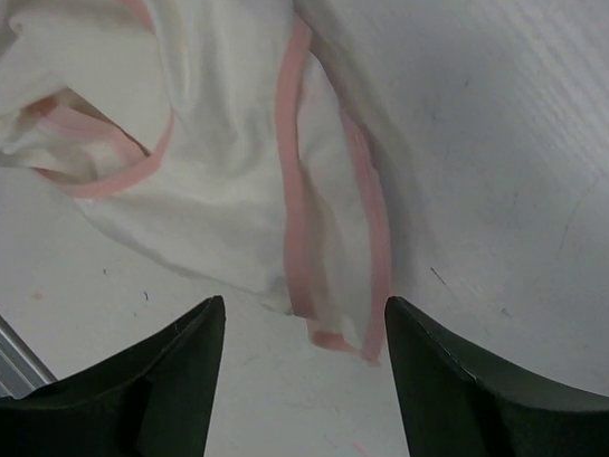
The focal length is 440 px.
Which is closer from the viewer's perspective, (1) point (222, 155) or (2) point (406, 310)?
(2) point (406, 310)

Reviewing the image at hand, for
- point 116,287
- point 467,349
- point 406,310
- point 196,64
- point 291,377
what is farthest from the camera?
point 116,287

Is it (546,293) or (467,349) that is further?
(546,293)

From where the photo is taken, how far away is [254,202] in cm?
19.2

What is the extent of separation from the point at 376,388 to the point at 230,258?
0.106 meters

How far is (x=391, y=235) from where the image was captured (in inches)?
7.79

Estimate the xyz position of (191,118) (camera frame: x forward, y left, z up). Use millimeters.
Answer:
(175, 45, 44)

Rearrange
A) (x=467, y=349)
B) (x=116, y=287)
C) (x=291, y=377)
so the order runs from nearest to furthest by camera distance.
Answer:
(x=467, y=349), (x=291, y=377), (x=116, y=287)

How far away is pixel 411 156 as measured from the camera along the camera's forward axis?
18.3cm

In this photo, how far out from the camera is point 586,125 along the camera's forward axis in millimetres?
157

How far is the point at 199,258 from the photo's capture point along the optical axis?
19.2 cm

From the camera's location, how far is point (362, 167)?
0.174 m

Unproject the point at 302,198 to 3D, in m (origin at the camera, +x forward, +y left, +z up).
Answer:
(0.178, 0.001, 0.012)

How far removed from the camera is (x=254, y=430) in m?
0.269

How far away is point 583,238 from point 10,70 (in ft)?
0.897

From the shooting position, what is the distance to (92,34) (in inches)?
8.13

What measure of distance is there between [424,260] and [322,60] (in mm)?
97

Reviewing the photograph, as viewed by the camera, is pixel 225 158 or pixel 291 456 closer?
pixel 225 158

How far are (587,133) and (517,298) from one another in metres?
0.072

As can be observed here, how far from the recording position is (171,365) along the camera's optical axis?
3.56 inches

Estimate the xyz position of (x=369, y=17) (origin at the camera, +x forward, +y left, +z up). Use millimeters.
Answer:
(171, -26, 84)

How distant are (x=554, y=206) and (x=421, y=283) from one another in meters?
0.064

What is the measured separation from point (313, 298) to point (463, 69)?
10.6cm
